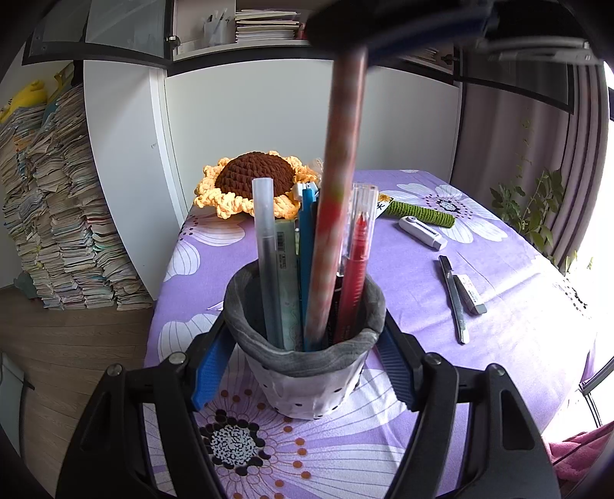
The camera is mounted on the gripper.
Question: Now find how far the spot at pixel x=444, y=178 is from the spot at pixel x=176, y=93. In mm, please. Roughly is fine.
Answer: 1044 millimetres

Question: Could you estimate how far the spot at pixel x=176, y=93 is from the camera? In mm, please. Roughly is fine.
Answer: 461 millimetres

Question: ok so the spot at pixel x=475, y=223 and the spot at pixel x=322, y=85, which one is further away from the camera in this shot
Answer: the spot at pixel x=322, y=85

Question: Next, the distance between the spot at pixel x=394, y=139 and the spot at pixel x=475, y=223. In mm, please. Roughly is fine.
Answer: 501 millimetres

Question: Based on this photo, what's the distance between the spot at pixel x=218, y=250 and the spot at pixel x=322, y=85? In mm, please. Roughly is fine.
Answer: 572 millimetres

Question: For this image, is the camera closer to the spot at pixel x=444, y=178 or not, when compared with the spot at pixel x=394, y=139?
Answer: nope

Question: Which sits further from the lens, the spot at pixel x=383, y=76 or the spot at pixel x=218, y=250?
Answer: the spot at pixel x=383, y=76

